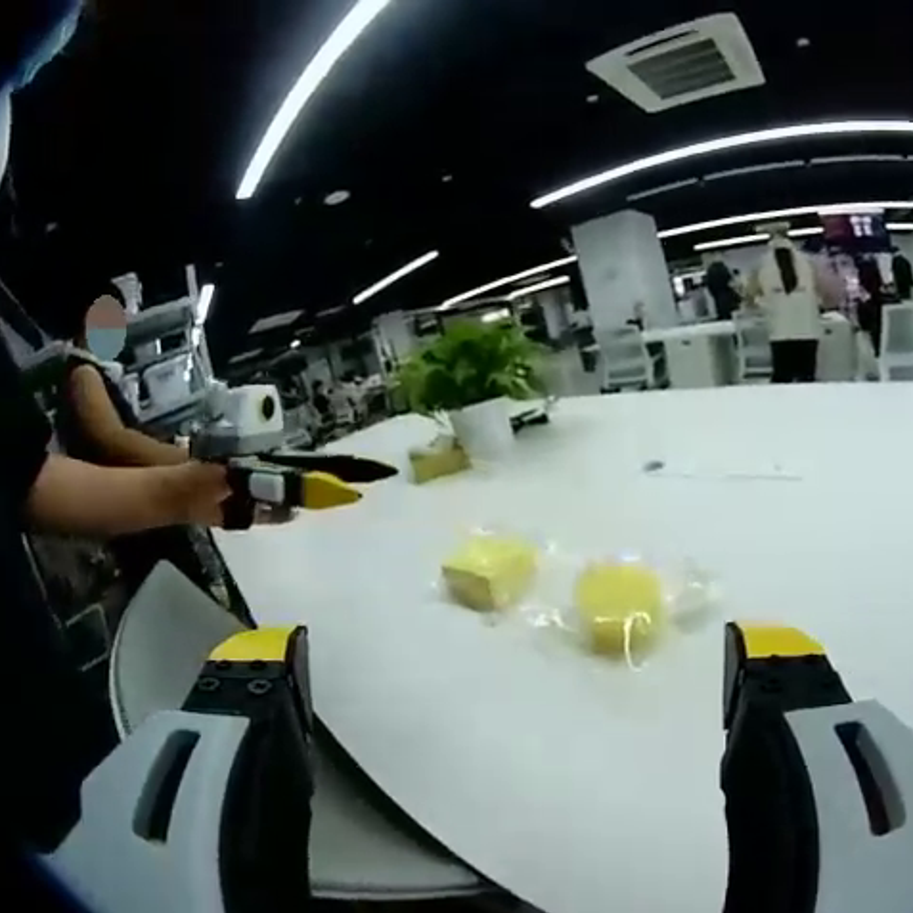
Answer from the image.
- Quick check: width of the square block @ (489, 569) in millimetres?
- 102 mm
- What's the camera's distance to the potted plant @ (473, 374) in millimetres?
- 855 mm
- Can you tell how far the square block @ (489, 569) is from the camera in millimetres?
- 404 mm
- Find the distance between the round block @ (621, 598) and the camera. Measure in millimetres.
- 318 mm
